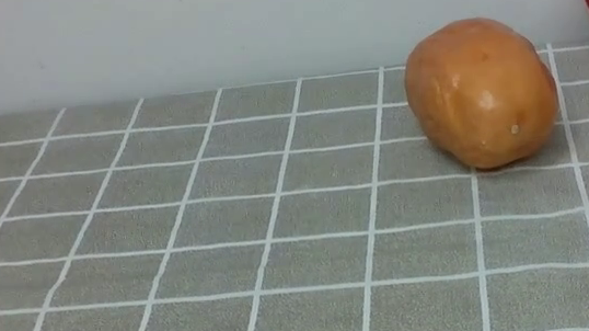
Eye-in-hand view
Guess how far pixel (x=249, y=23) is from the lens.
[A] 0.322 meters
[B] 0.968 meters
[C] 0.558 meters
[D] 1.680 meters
C
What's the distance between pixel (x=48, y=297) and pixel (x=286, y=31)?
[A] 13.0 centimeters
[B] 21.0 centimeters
B
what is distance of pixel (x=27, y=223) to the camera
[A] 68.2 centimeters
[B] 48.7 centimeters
B
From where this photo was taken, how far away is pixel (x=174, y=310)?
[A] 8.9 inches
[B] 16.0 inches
B
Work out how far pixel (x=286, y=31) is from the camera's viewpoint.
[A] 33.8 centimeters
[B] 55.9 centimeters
B
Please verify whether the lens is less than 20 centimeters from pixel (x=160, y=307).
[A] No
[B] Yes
A
